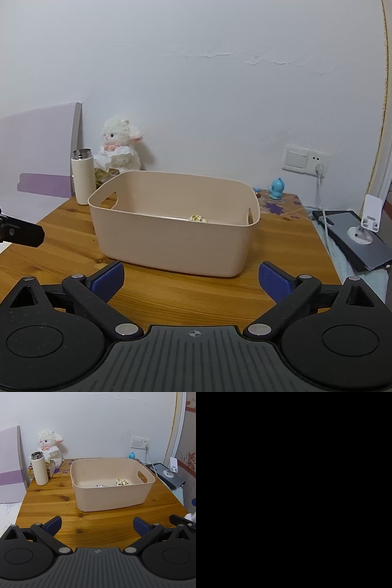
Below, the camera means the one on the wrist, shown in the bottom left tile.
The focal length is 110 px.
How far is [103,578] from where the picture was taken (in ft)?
0.128

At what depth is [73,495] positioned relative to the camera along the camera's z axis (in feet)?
1.501

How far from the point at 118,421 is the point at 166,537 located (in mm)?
757

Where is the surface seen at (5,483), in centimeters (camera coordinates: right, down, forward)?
(-66.0, -4.8, 60.1)

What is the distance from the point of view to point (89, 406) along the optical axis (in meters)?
0.548

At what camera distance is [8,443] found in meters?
0.496

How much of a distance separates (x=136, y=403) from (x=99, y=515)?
2.479 ft

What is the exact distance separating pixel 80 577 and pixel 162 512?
460 mm

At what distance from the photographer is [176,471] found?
668mm

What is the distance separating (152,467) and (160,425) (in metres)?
0.366

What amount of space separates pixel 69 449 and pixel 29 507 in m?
0.476

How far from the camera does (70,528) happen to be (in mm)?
332

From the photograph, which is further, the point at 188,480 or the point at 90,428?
the point at 188,480

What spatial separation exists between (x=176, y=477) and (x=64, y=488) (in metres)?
0.816

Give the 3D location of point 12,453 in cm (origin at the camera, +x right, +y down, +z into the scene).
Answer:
(-53.8, -22.8, 53.5)

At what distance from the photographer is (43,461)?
1.453ft

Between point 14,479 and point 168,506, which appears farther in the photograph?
point 14,479

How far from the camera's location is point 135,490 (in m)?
0.349

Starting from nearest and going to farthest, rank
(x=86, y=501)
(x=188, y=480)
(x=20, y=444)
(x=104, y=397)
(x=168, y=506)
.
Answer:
(x=86, y=501) < (x=168, y=506) < (x=104, y=397) < (x=20, y=444) < (x=188, y=480)

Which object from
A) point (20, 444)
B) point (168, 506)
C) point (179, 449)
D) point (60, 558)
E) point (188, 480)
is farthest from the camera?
point (179, 449)

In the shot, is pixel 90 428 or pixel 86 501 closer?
pixel 86 501

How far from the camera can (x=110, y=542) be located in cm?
30.2

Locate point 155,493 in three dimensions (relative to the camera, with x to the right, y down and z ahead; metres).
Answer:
(0.280, 0.018, 0.499)
